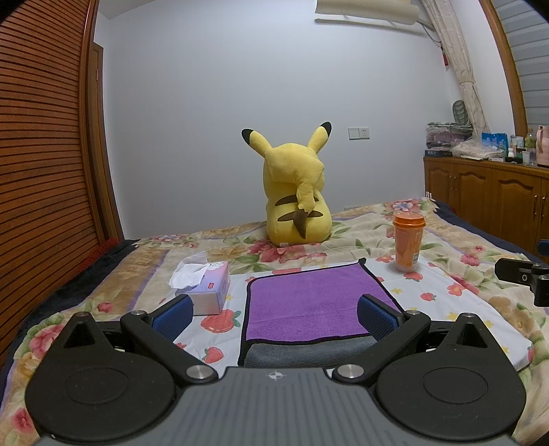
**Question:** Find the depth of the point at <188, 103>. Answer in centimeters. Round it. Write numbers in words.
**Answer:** One hundred sixty-one centimetres.

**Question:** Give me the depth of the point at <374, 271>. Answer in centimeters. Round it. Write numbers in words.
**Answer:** Fifty-nine centimetres.

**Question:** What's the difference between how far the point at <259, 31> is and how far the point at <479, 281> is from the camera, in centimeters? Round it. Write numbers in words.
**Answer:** Ninety-nine centimetres.

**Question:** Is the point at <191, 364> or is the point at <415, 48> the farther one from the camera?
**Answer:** The point at <415, 48>.

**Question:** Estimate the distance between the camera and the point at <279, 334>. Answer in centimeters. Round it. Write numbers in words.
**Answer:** Forty-one centimetres.

